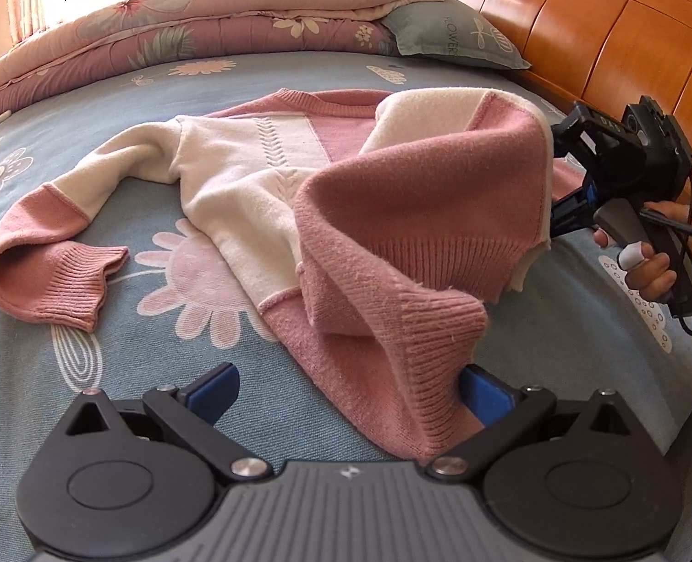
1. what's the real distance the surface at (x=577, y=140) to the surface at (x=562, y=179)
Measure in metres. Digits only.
0.227
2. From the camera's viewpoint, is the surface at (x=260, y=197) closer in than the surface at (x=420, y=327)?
No
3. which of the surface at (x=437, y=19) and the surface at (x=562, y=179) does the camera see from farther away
surface at (x=437, y=19)
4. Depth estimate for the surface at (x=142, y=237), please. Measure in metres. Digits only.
0.234
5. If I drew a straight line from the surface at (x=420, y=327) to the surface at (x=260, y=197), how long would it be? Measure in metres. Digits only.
0.156
